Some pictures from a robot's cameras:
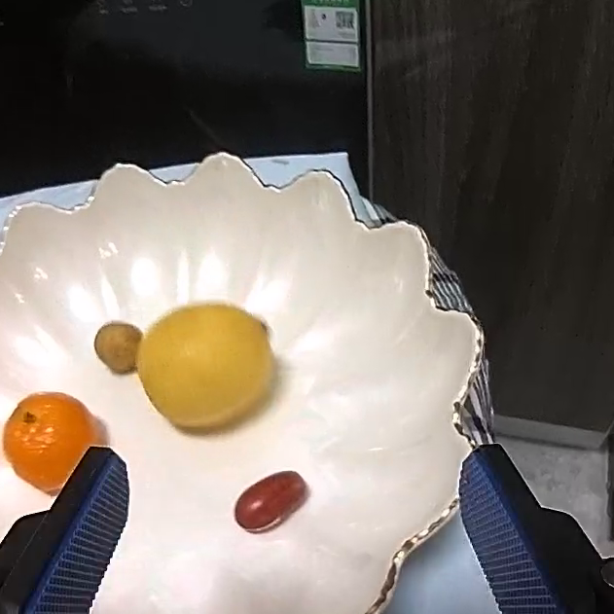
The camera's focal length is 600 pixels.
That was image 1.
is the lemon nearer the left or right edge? left
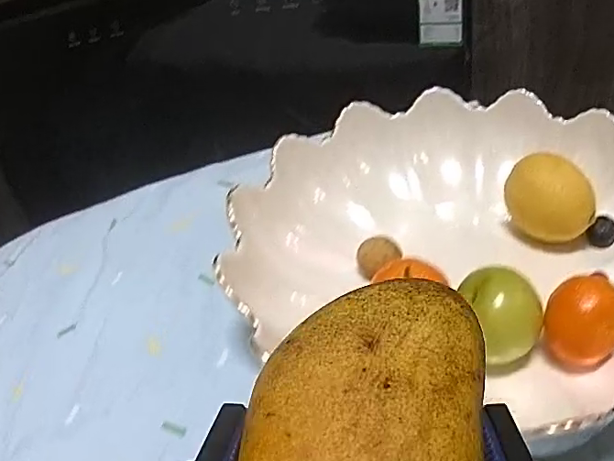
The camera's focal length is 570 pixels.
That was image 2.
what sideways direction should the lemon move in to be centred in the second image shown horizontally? left
